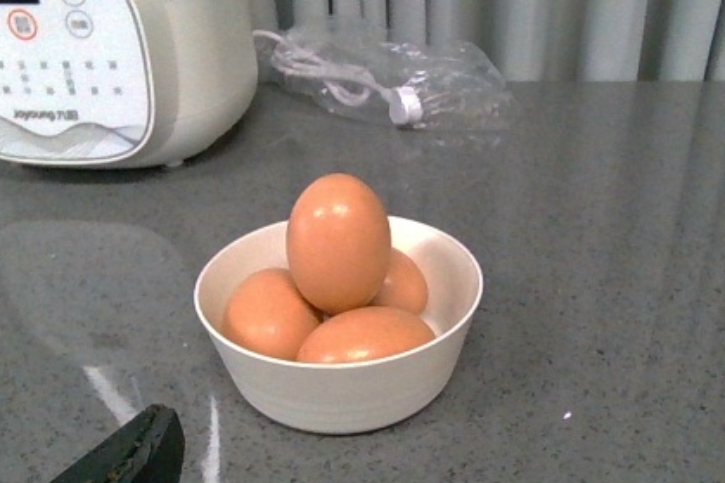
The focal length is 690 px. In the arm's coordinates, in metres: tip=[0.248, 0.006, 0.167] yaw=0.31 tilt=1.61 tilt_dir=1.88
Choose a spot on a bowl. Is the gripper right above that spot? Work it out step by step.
Bowl: at (352, 399)
Where the gripper would land: below the image
Offset right in the image ~ -0.025 m
Offset up in the image ~ 0.125 m
Image right, in the arm's axes = (cos(yaw), sin(yaw)) = (cos(0.31), sin(0.31)) = (0.952, 0.305)
Image up, in the arm's axes = (-sin(yaw), cos(yaw)) = (-0.305, 0.952)
Move = offset right * image right + offset up * image up = -0.025 * (0.952, 0.305) + 0.125 * (-0.305, 0.952) = (-0.062, 0.111) m
Target = tip + move = (0.248, 0.006) + (-0.062, 0.111) = (0.186, 0.117) m
Distance to move = sqrt((-0.062)**2 + 0.111**2) = 0.127 m
Lined up (within 0.02 m)? 0.127 >= 0.02, so no
